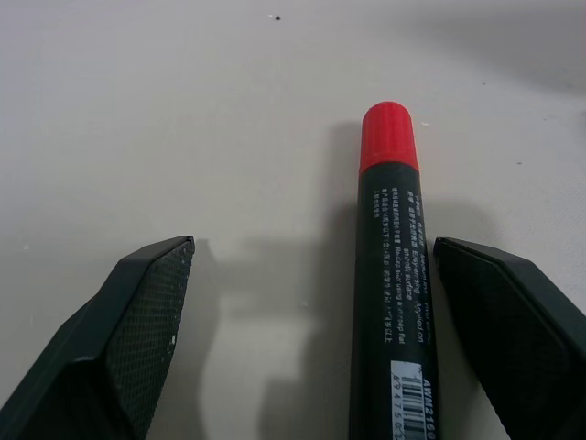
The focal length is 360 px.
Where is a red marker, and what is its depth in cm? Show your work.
Position in the image: (391, 276)
Endpoints: (355, 270), (428, 270)
Size in pixels = 428 − 355 = 73 px
Real size ≈ 1.7 cm
Distance = focal length × real size / size in pixels = 360 × 1.7 / 73 = 8.4 cm
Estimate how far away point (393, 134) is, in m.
0.107
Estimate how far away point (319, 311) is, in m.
0.098
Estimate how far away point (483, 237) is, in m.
0.107
